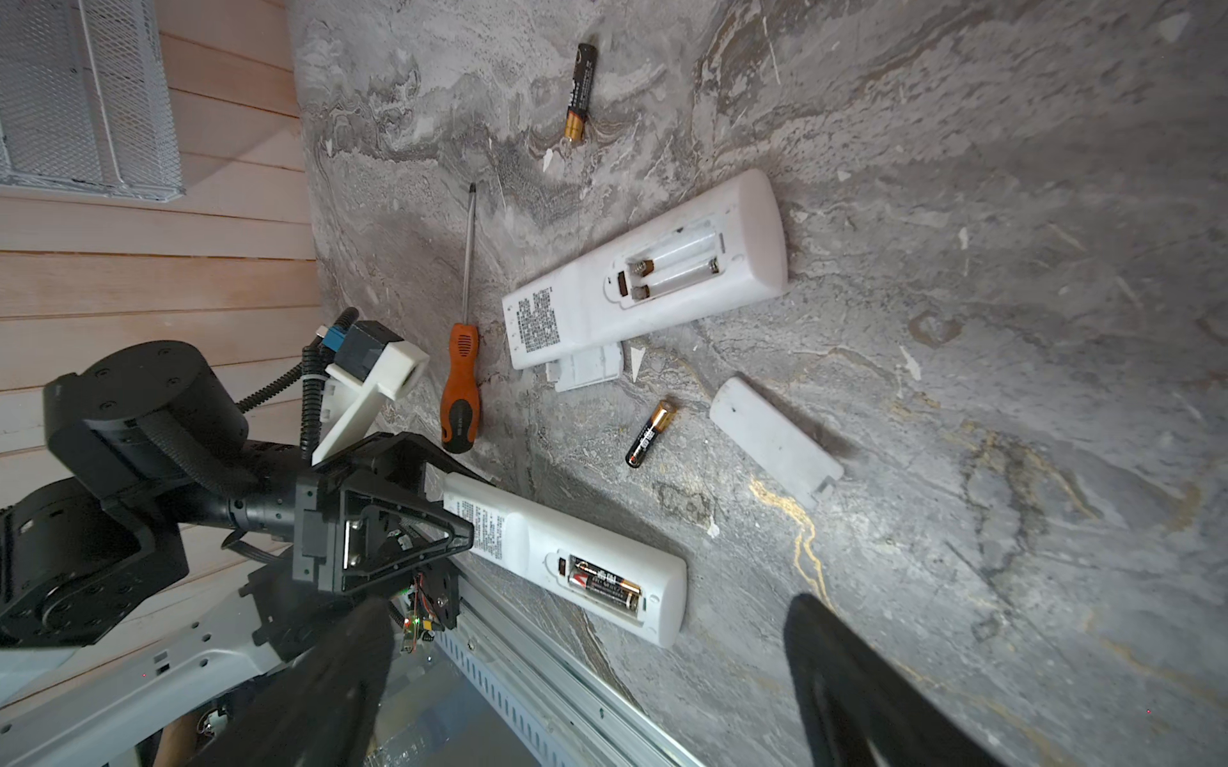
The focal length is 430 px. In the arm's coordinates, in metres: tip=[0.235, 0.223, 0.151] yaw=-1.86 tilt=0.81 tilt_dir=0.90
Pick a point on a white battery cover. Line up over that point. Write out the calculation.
White battery cover: pixel (774, 436)
Where the gripper would land: (787, 456)
Gap right in the image ≈ -0.006 m
Gap up in the image ≈ 0.007 m
Image right, in the arm's axes = (cos(yaw), sin(yaw)) = (cos(-1.86), sin(-1.86)) = (-0.285, -0.958)
Image up, in the arm's axes = (-sin(yaw), cos(yaw)) = (0.958, -0.285)
Move = gap right · image right + gap up · image up = -0.006 · (-0.285, -0.958) + 0.007 · (0.958, -0.285) = (0.008, 0.004) m
Goal = tip + move = (0.235, 0.223) + (0.008, 0.004) = (0.243, 0.227) m
Length of the move = √(0.008² + 0.004²) = 0.009 m
Already lined up (within 0.02 m)? 0.009 < 0.02, so yes
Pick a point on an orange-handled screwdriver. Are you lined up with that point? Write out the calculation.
Orange-handled screwdriver: pixel (462, 393)
Where the gripper would land: (787, 456)
Gap right in the image ≈ -0.243 m
Gap up in the image ≈ -0.010 m (measured in the arm's xy plane; from this camera angle, the point appears above the landing spot)
Image right, in the arm's axes = (cos(yaw), sin(yaw)) = (cos(-1.86), sin(-1.86)) = (-0.285, -0.958)
Image up, in the arm's axes = (-sin(yaw), cos(yaw)) = (0.958, -0.285)
Move = gap right · image right + gap up · image up = -0.243 · (-0.285, -0.958) + (-0.010) · (0.958, -0.285) = (0.060, 0.236) m
Goal = tip + move = (0.235, 0.223) + (0.060, 0.236) = (0.295, 0.459) m
Length of the move = √(0.060² + 0.236²) = 0.244 m
Lined up (within 0.02 m)? 0.244 ≥ 0.02, so no
